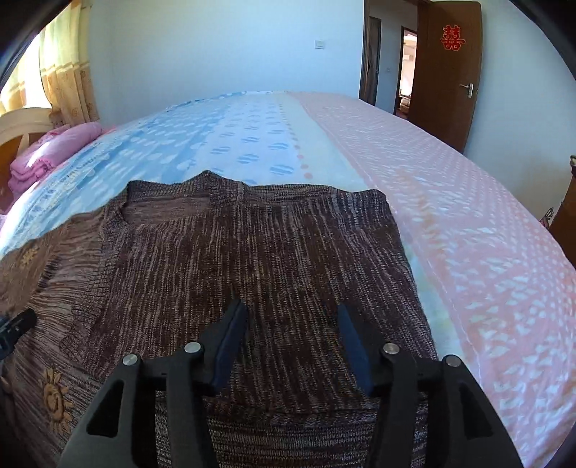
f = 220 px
Q: What depth would a depth sensor at the camera report for the surface at (185, 261)?
A) 14 cm
B) 54 cm
C) 7 cm
D) 28 cm
A: A
Q: What's the z-distance of the surface at (369, 416) from the camera?
A) 2 cm
B) 8 cm
C) 5 cm
D) 3 cm
A: B
Q: Depth of the surface at (468, 225) from the viewer?
A) 39 cm
B) 19 cm
A: B
Q: Which is farther away in this picture, the surface at (381, 89) or the surface at (342, 200)?
A) the surface at (381, 89)
B) the surface at (342, 200)
A: A
Q: The surface at (262, 353) further away than the surface at (237, 150)?
A) No
B) Yes
A: A
